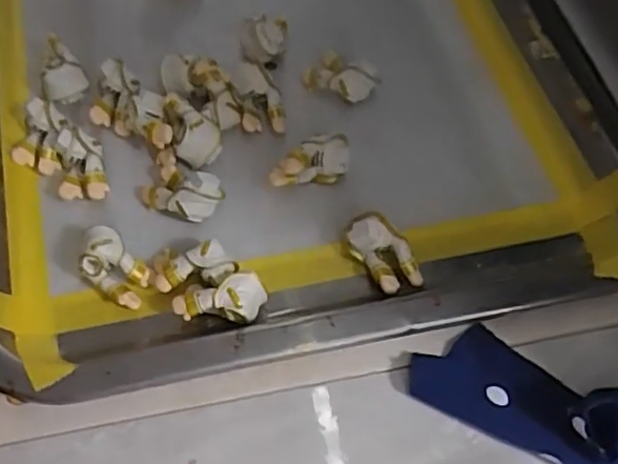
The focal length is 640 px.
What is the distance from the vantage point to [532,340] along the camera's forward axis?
0.776ft

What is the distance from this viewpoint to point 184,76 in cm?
27.7

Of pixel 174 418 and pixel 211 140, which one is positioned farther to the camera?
pixel 211 140

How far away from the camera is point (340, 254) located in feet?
0.826

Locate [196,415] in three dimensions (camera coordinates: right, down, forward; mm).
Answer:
(-40, 64, 217)

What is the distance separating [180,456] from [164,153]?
0.122m

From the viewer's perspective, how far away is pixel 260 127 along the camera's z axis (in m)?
0.277

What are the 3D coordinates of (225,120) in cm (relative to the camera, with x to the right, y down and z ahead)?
(-3.6, -4.5, 27.4)

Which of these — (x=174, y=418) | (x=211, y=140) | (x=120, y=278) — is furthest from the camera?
(x=211, y=140)

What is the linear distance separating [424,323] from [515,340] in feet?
0.137

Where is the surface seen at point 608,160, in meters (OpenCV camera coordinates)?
(0.118, -0.027, 0.267)

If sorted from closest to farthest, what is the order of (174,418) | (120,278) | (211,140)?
1. (174,418)
2. (120,278)
3. (211,140)

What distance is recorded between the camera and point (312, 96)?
29.2cm

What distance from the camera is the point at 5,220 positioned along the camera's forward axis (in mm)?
248

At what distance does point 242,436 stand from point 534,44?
0.213m

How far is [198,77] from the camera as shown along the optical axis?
27.1cm

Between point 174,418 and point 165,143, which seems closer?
point 174,418

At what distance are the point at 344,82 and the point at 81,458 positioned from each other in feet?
0.597

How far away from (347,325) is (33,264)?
0.123m

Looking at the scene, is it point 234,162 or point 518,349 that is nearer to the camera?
point 518,349

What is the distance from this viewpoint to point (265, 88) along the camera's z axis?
0.915 feet

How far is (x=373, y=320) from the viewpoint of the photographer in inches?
8.51

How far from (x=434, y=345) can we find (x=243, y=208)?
9.2cm
